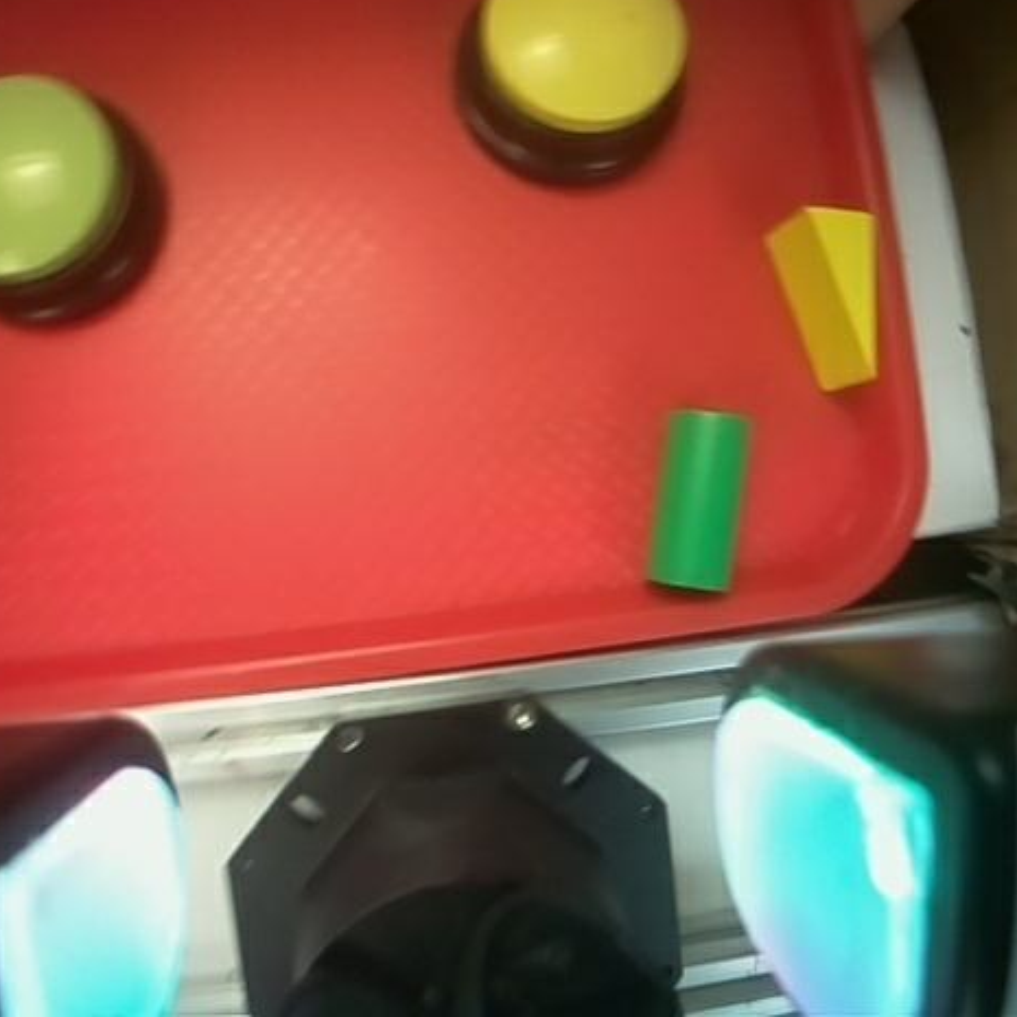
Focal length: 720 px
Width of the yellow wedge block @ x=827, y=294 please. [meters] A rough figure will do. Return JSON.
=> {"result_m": 0.03}
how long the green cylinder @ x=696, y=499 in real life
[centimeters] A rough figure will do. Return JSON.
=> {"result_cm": 6}
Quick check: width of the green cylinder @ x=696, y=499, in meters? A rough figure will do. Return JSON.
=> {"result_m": 0.03}
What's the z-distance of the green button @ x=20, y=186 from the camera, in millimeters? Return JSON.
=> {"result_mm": 238}
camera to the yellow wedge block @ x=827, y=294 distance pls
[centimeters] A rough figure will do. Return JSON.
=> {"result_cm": 27}
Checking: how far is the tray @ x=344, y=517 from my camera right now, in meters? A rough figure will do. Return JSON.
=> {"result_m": 0.28}
